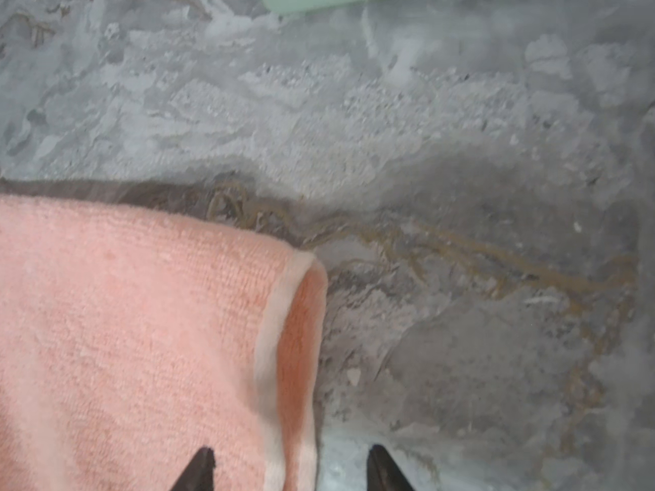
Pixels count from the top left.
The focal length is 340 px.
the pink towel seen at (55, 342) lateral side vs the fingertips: left
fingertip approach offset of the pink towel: 6.5 cm
